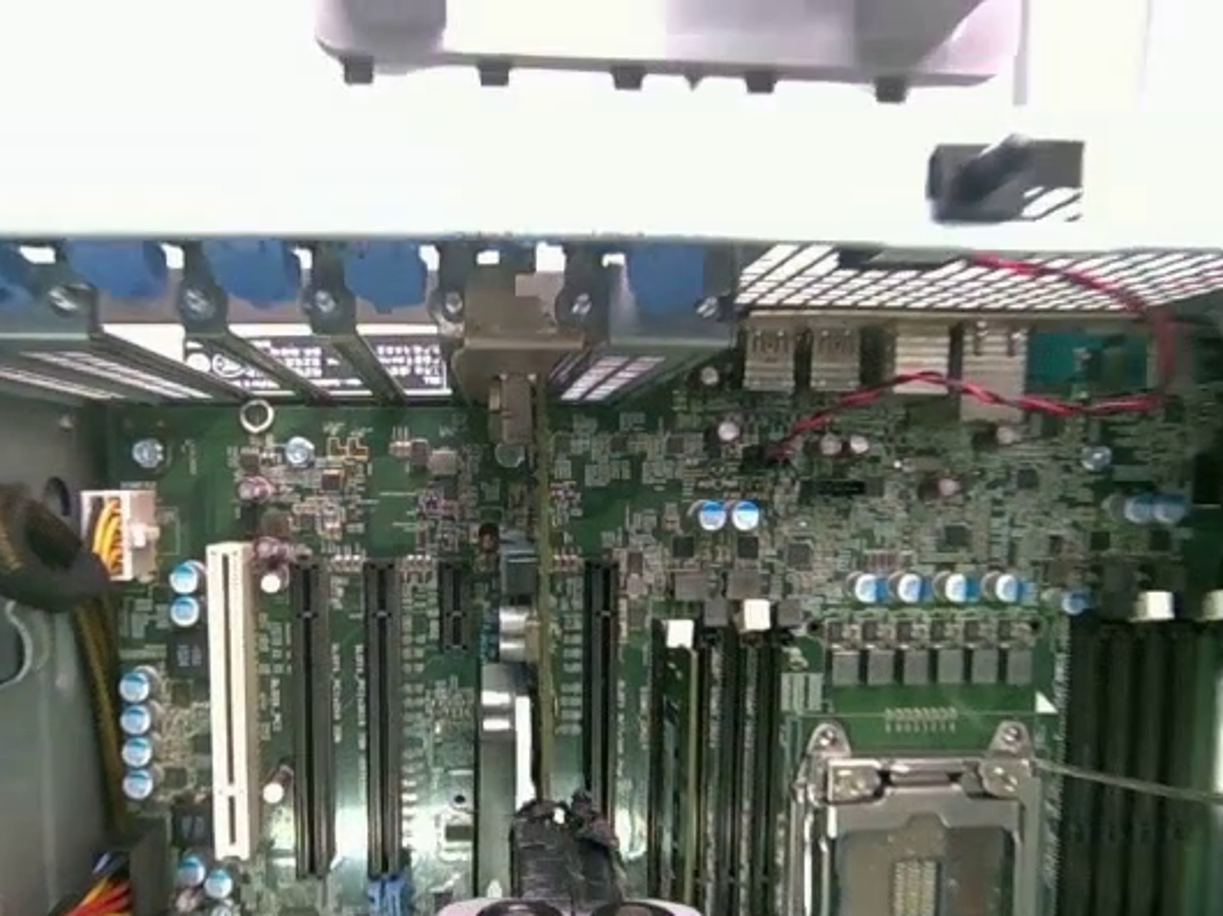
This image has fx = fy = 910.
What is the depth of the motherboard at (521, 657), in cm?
26.4
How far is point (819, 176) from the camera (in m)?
0.106
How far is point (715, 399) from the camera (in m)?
0.255
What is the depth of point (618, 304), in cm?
14.7
